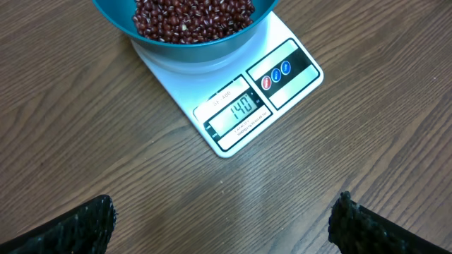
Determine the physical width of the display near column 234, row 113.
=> 2.1 cm
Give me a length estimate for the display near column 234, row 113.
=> 5.1 cm
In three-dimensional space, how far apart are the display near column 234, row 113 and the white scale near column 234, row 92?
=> 2.3 cm
